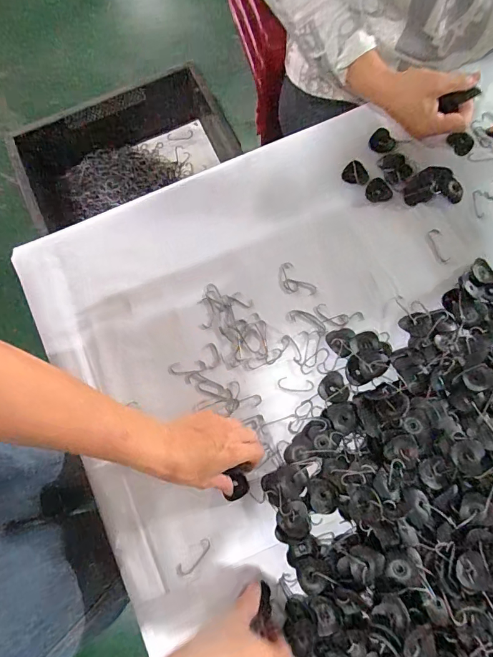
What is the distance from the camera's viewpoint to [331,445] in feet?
1.535

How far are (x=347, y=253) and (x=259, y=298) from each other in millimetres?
131

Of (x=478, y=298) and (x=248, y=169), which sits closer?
(x=478, y=298)

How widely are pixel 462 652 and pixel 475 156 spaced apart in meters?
0.586

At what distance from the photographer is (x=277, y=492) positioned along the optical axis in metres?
0.459

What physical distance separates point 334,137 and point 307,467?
0.446 m

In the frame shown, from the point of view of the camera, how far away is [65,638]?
0.426 meters

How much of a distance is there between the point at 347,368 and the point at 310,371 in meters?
0.044

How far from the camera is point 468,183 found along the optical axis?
1.823 feet

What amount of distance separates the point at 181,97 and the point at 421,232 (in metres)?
0.486

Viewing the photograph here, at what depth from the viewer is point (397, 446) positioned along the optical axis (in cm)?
45.1

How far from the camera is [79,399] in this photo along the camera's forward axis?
0.317 meters

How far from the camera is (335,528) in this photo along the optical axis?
1.500ft

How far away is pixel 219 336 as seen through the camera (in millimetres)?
510

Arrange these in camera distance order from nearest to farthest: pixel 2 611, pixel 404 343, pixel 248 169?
pixel 2 611 → pixel 404 343 → pixel 248 169

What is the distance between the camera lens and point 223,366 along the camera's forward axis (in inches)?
19.73

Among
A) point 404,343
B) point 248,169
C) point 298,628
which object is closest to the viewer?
point 298,628

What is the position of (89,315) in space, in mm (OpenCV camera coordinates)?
(-198, -16, 520)

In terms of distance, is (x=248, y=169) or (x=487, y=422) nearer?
(x=487, y=422)

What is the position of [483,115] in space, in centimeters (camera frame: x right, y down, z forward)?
(33.6, -30.2, 58.4)

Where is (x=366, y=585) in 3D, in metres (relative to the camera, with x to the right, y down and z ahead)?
(0.121, 0.259, 0.415)

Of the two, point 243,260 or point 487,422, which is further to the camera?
point 243,260

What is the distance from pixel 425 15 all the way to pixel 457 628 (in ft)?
2.274
